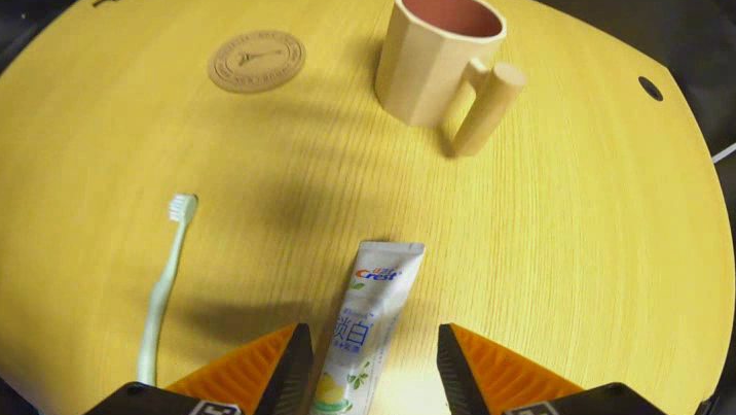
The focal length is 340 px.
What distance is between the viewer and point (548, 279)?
213mm

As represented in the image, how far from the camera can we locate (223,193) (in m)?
0.212

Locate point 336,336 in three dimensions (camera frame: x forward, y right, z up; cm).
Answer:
(16.4, -1.7, -7.8)

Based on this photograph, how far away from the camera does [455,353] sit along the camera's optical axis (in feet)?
0.382

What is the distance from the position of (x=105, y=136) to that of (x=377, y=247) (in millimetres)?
256

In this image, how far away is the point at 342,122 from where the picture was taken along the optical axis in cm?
24.5

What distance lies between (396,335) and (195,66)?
0.998 feet

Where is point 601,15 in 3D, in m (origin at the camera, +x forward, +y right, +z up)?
(0.366, 0.403, 0.362)

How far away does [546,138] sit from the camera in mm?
266

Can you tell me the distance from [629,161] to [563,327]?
22.3 centimetres

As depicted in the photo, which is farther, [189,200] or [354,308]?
[189,200]

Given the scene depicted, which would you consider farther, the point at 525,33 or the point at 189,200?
the point at 525,33

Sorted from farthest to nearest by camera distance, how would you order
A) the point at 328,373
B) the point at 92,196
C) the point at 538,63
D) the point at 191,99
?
the point at 538,63 > the point at 191,99 > the point at 92,196 > the point at 328,373

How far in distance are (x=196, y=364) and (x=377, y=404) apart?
0.114m

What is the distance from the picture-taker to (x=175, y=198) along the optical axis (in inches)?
7.89

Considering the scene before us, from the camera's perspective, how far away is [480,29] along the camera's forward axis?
0.196 meters

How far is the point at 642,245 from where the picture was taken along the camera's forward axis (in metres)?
0.235

